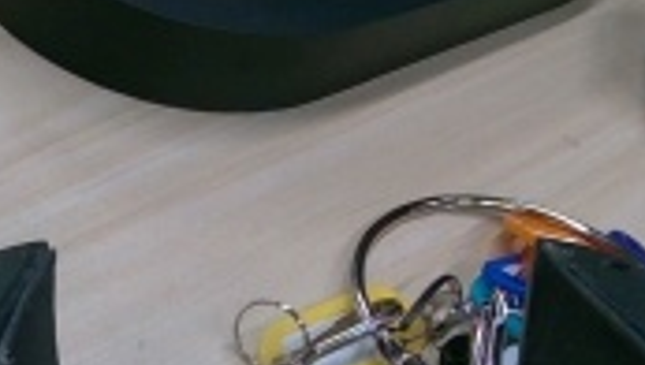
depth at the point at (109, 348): 173 millimetres
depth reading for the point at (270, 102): 241 millimetres
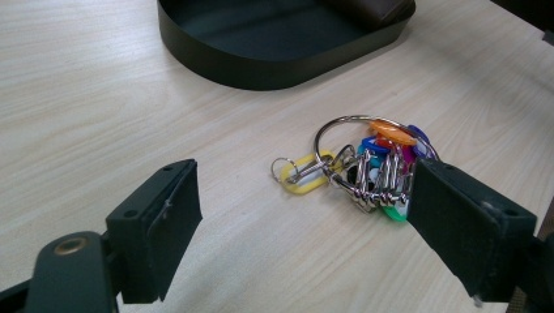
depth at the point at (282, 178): 183 millimetres
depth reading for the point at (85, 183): 154 millimetres
